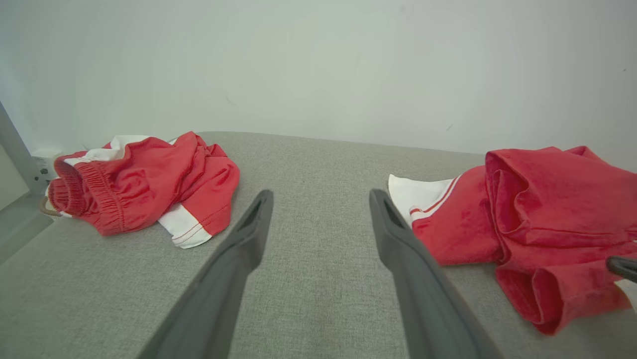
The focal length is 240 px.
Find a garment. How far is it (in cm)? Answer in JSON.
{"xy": [534, 213], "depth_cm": 20.7}
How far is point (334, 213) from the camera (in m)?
0.262
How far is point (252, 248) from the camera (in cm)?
8.2
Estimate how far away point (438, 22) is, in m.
0.500
